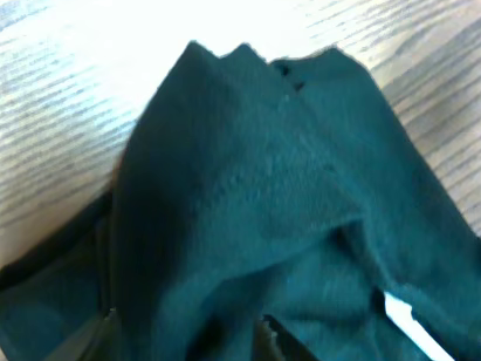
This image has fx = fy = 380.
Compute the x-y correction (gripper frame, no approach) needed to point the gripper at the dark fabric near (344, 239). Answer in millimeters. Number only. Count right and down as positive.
(79, 32)
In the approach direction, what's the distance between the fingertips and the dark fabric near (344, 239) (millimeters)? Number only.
91
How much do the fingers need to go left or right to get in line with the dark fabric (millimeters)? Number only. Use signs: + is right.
79
